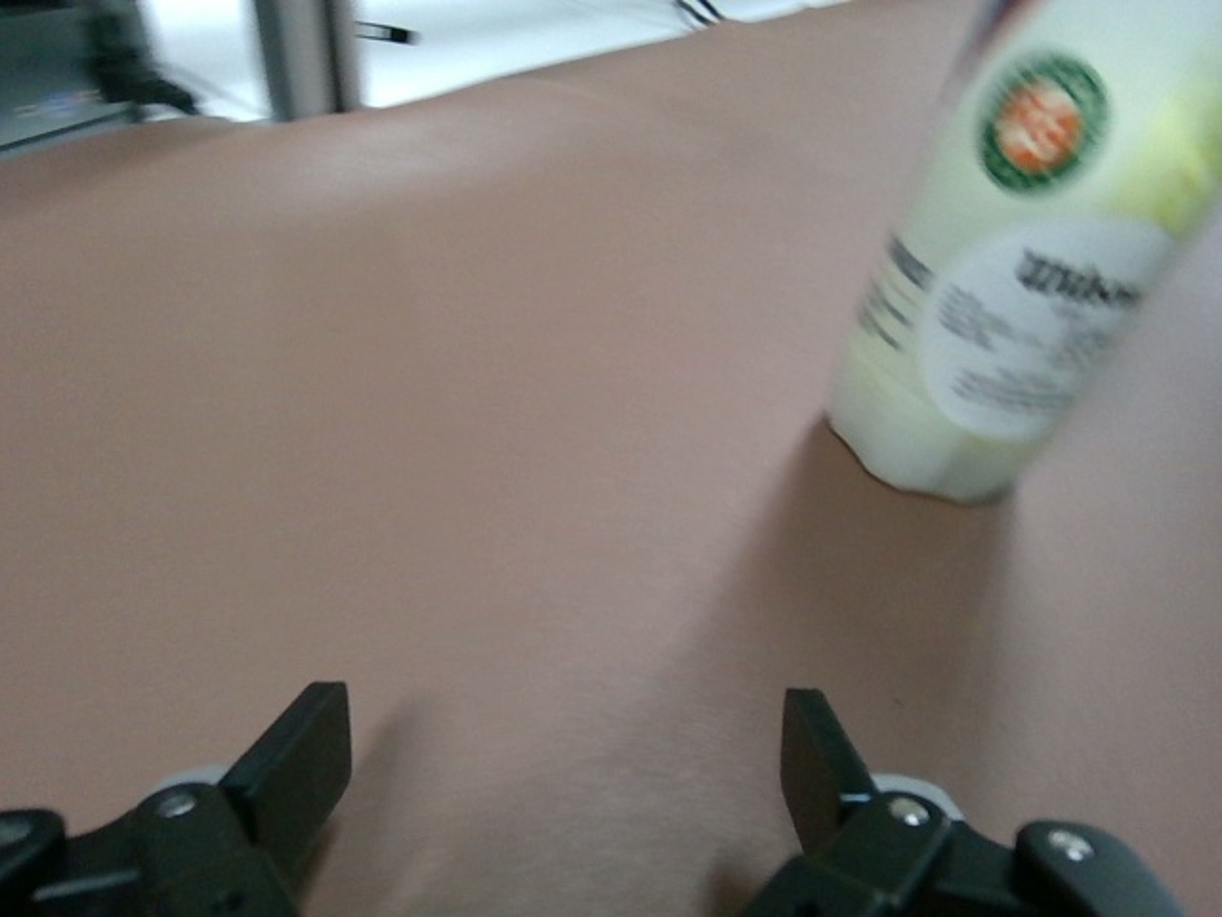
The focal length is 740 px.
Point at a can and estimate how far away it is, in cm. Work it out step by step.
Position in the image: (1011, 287)
Edges: (919, 187), (1154, 284)
Apparent span = √((1154 - 919)² + (284 - 187)²) = 254 px
True span ≈ 6.5 cm
Distance = focal length × true span / apparent span = 740 × 6.5 / 254 = 18.9 cm
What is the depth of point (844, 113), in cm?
55.6
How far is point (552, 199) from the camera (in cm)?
38.0
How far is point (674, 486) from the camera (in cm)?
23.5
